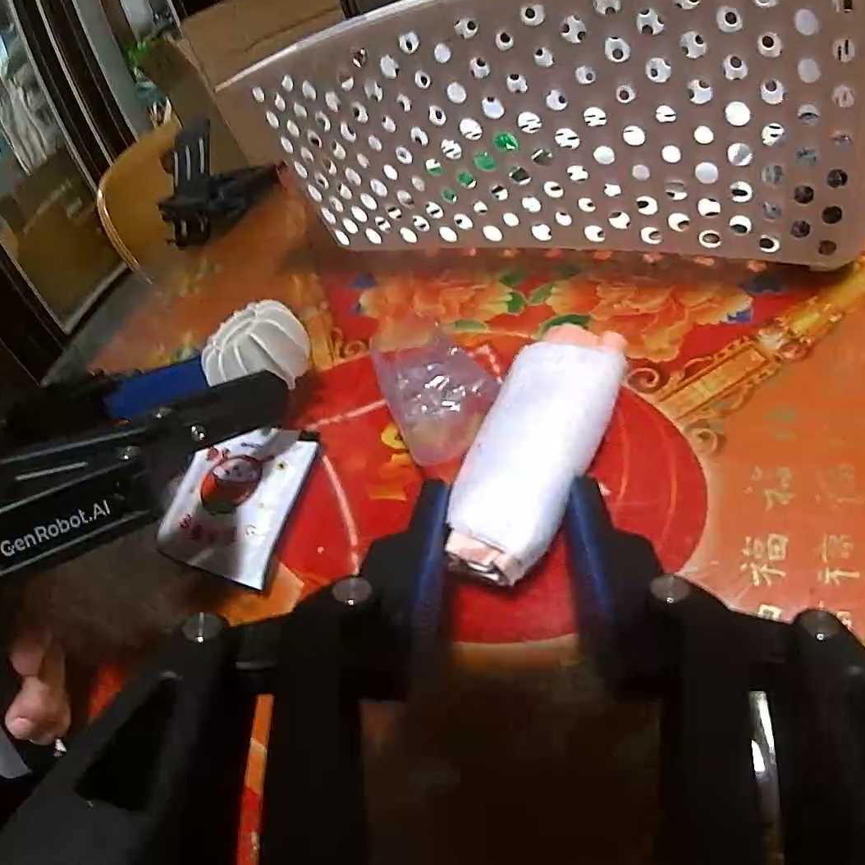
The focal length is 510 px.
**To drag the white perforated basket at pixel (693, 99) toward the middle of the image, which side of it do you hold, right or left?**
Left

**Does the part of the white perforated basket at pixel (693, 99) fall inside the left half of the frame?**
No

